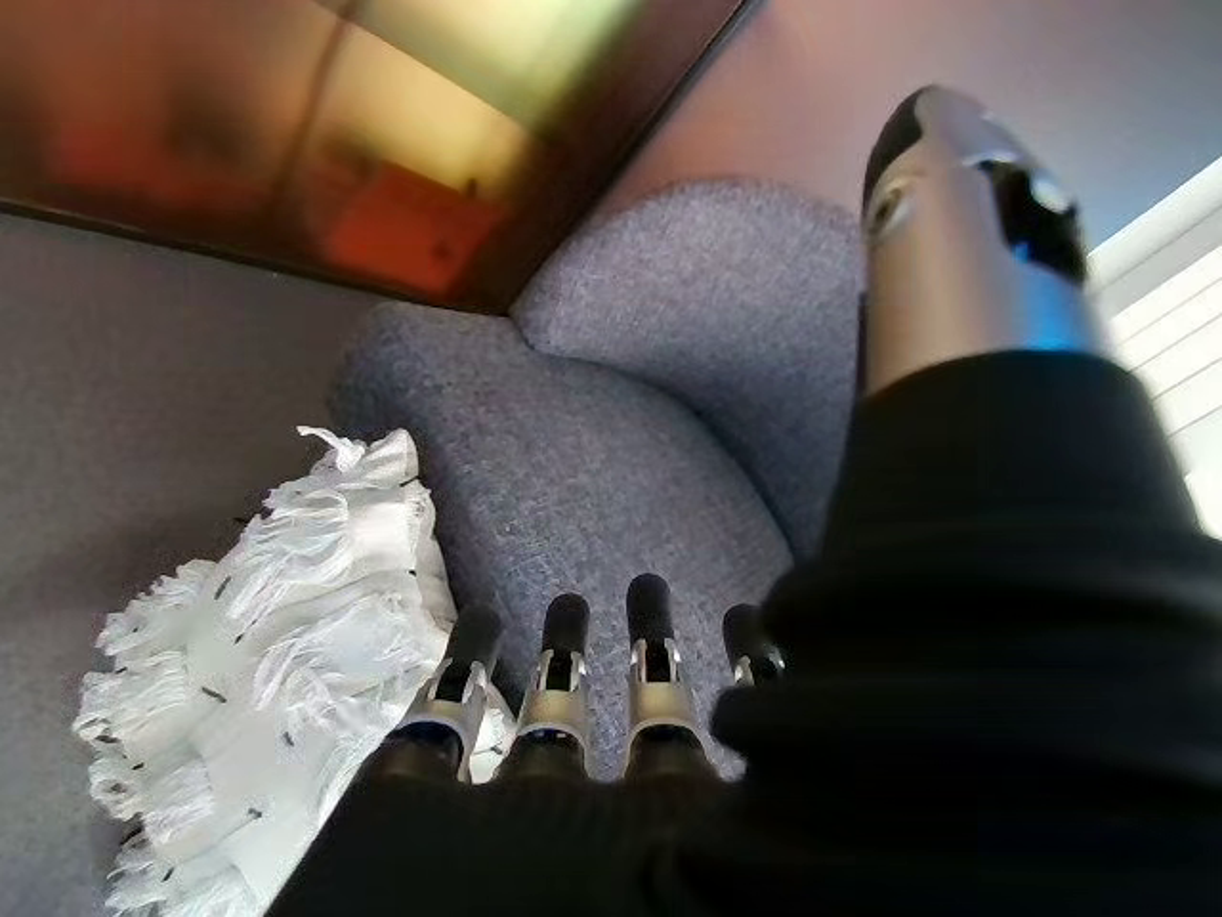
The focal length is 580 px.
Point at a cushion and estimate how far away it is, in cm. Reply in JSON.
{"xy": [287, 650], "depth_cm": 40.6}
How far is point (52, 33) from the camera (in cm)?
65.8
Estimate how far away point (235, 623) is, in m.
0.421
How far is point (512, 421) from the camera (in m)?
0.587
